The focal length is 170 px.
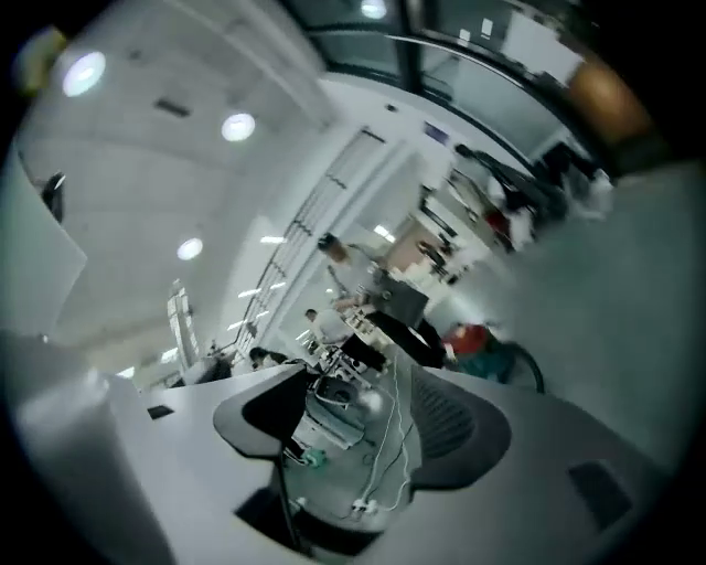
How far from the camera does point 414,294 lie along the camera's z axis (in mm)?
1271

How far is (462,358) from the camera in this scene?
926 mm

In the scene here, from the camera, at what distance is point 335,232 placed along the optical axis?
3.497m
